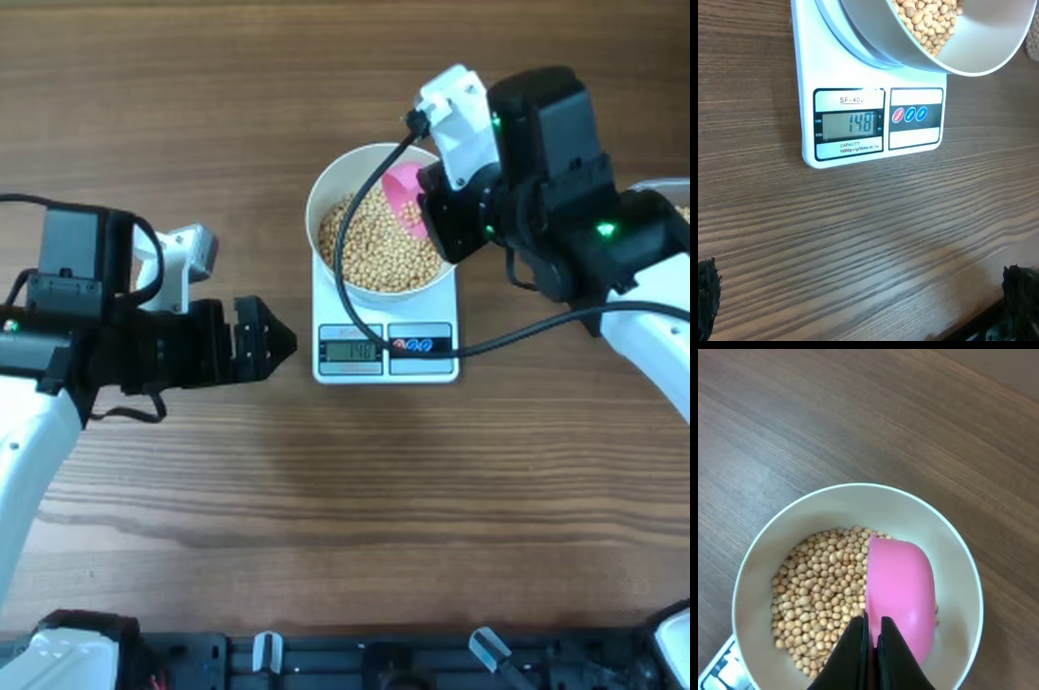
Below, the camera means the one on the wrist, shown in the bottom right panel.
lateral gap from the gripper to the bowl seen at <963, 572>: Right by 0.064 m
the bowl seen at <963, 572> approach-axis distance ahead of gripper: 0.113 m
